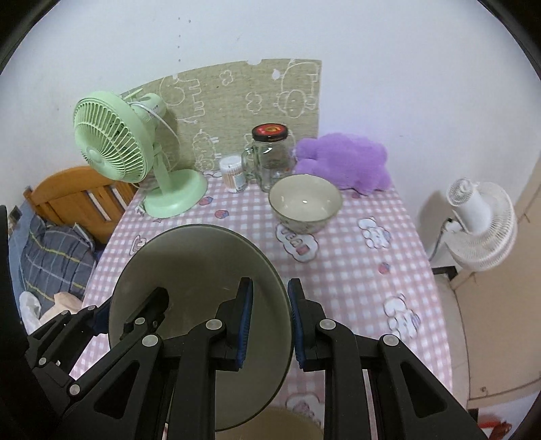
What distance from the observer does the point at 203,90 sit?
0.37 m

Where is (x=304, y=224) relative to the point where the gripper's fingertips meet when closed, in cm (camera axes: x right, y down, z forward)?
(5.3, -4.8, 18.6)

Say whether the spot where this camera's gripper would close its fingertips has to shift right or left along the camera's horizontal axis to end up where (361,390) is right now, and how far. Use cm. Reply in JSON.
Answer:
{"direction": "right", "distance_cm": 2.5}

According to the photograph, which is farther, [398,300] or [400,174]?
[400,174]

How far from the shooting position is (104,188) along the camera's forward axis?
55.3 centimetres

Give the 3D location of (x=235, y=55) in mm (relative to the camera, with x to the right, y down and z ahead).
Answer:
(-69, -364, 311)

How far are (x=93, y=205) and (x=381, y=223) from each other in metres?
0.99

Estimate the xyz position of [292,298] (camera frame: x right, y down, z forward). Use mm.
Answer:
(12, 32, 96)

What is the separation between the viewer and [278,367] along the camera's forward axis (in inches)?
3.23

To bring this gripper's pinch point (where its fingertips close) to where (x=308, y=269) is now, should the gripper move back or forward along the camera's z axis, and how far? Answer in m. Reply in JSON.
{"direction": "forward", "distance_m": 0.206}

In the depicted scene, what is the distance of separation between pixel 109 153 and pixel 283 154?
12.73 inches

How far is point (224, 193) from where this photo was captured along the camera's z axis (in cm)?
47.3

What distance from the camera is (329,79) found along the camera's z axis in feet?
1.13

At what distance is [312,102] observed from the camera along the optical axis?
0.39 metres

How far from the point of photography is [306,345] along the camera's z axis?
6.8 centimetres

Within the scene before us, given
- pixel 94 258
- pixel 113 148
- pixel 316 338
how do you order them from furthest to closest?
1. pixel 94 258
2. pixel 113 148
3. pixel 316 338

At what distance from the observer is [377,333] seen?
25.4 cm

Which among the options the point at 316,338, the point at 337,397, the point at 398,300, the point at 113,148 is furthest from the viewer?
the point at 398,300

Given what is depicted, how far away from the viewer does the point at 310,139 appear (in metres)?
0.44

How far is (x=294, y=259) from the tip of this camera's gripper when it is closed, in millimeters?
225

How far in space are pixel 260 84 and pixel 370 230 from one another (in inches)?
15.00

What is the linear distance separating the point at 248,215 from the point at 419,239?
0.36 metres

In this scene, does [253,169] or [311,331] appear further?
[253,169]

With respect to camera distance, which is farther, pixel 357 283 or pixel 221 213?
pixel 221 213

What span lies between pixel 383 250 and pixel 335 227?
103mm

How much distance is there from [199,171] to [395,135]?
540 mm

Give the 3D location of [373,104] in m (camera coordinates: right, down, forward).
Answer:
(0.241, -0.296, 0.371)
